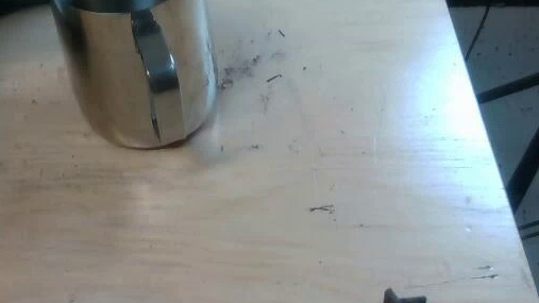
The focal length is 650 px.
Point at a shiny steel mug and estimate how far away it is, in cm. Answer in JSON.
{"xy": [137, 54], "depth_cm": 29.5}
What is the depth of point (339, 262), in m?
0.310
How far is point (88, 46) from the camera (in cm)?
29.5
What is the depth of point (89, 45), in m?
0.295
